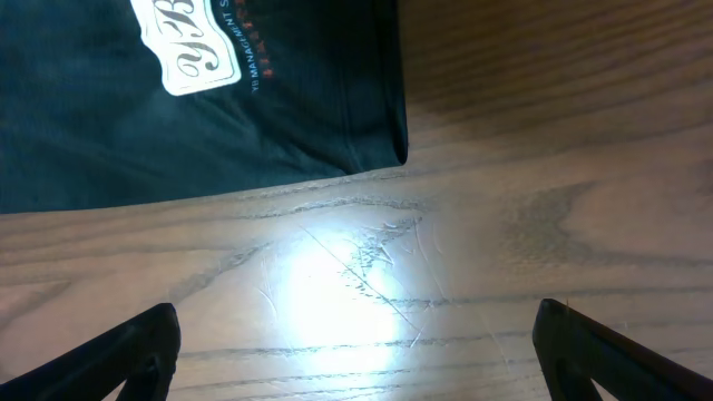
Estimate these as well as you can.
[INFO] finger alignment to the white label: 7.7 cm left and 7.0 cm up
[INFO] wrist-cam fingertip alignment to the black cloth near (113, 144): 12.0 cm left and 2.2 cm up
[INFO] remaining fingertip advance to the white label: 10.6 cm
